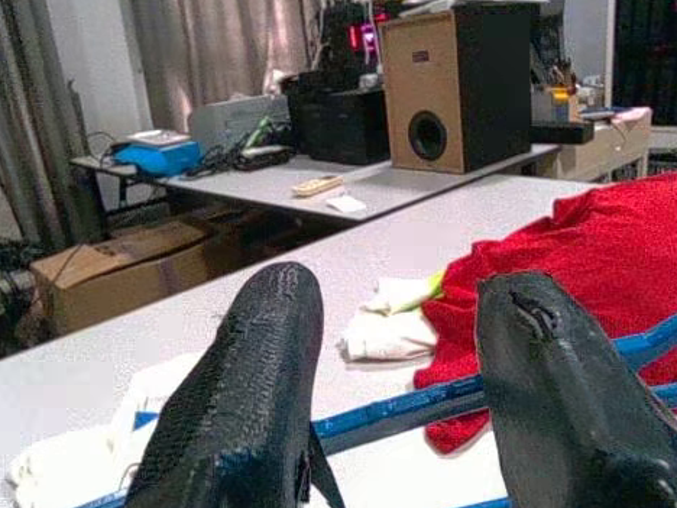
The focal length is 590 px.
Between point (612, 281) and point (371, 310), the nearer to the camera turns out to be point (612, 281).
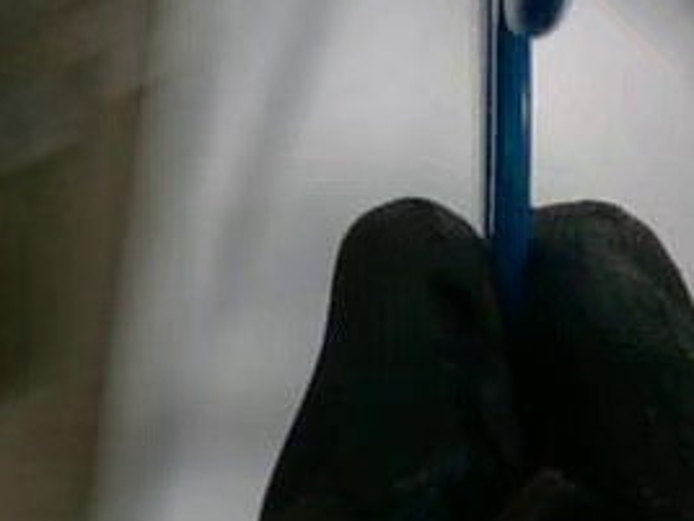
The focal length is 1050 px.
Between point (205, 81) and point (356, 307), the nearer to the camera turns out to be point (356, 307).
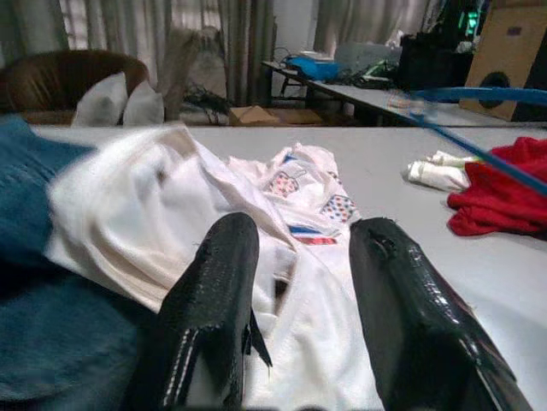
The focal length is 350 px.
Between point (301, 169) and point (244, 290), the nearer to the camera turns out to be point (244, 290).
